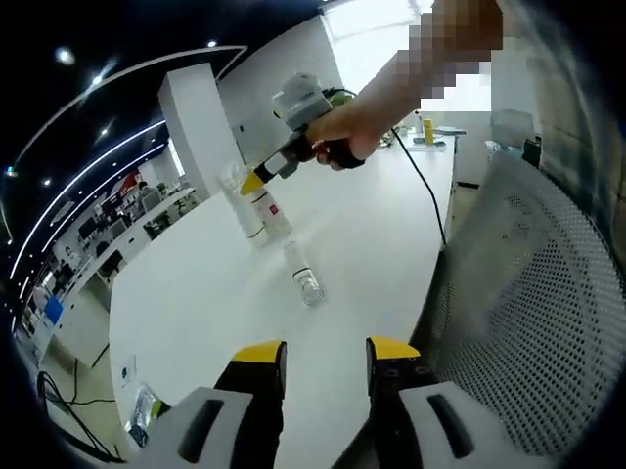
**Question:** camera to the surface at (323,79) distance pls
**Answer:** Maybe 200.7 cm.

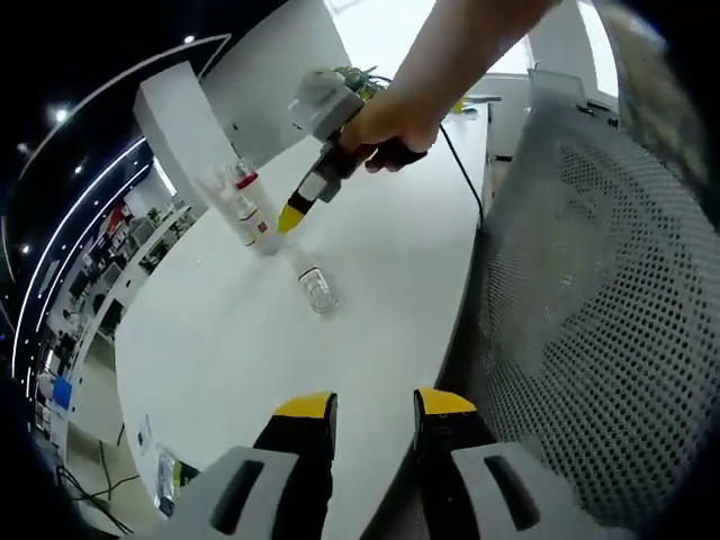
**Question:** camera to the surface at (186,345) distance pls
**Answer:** Maybe 29.4 cm.

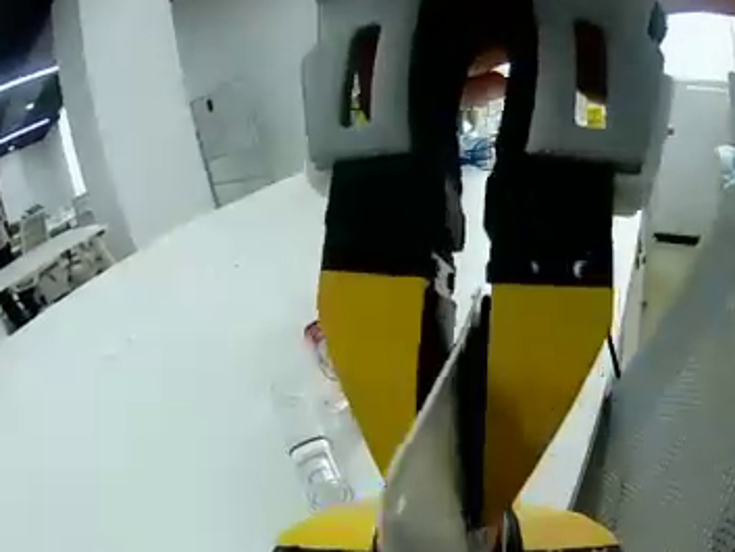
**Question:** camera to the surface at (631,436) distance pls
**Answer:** Maybe 21.2 cm.

